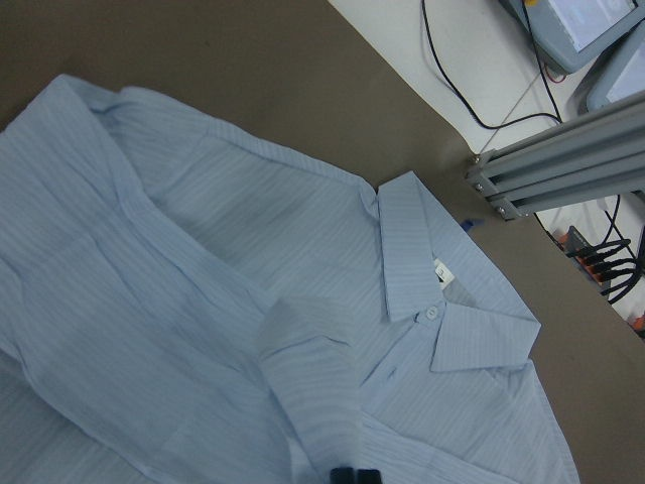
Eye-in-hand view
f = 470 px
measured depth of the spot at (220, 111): 15 inches
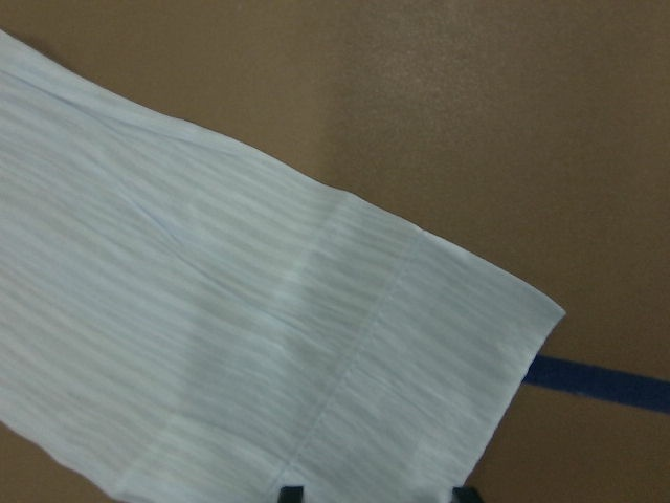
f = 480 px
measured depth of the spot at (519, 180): 6 inches
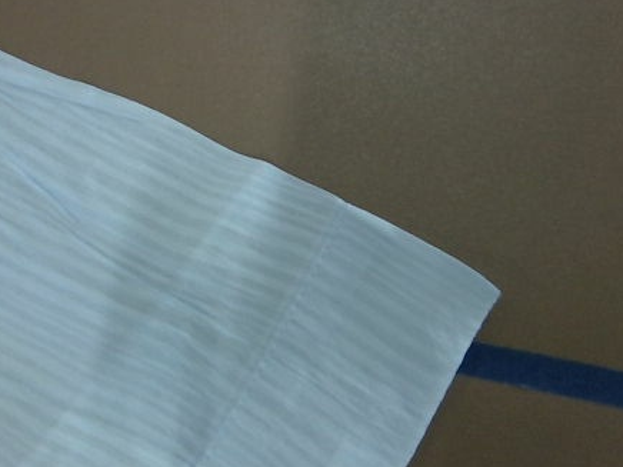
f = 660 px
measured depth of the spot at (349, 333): 8 inches
